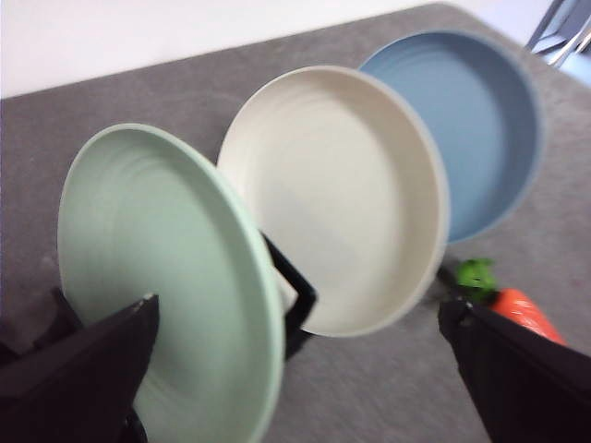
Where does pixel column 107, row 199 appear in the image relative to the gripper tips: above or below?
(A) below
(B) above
B

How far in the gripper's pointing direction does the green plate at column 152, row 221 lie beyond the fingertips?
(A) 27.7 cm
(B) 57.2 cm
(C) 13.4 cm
C

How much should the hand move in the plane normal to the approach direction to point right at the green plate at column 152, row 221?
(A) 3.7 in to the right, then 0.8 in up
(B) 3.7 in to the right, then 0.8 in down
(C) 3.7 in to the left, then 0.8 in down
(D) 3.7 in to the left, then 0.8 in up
C

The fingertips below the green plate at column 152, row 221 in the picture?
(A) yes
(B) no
A

